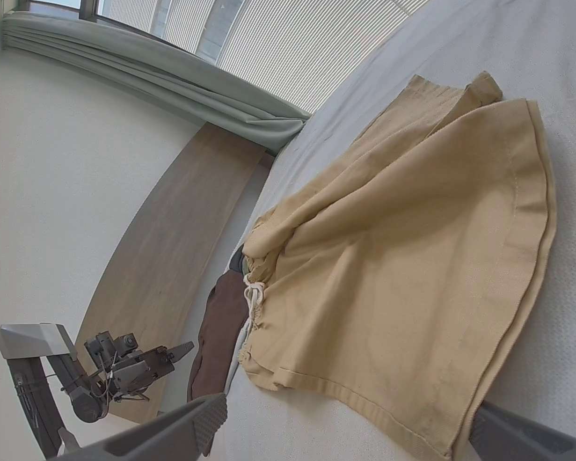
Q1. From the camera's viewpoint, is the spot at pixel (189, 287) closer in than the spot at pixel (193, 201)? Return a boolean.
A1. True

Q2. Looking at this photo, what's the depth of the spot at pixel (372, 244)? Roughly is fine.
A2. It's 22 cm away.

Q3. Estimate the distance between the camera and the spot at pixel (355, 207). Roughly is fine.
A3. About 22 cm.

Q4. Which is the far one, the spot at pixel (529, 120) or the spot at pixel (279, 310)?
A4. the spot at pixel (279, 310)

